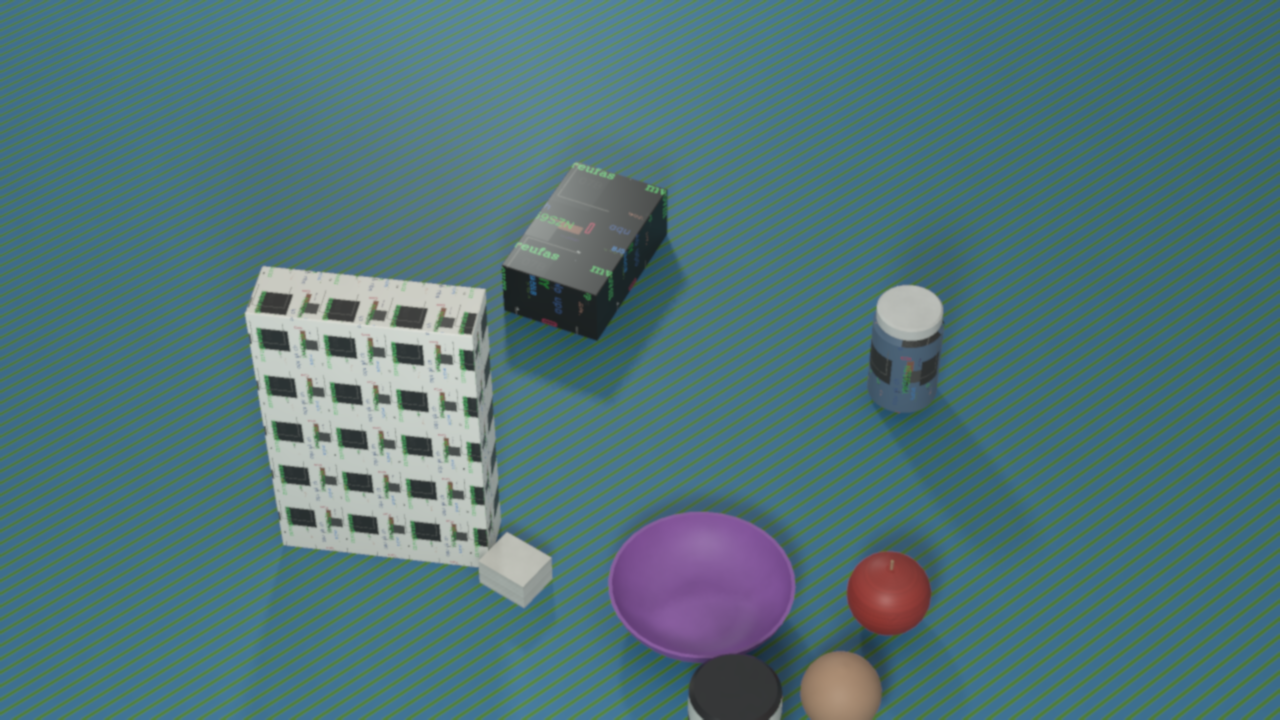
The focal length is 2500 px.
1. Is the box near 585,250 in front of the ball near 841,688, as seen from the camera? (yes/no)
No
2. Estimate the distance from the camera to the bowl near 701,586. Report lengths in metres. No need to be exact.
2.2 m
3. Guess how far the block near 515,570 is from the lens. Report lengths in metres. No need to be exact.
2.2 m
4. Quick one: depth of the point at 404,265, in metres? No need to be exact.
2.5 m
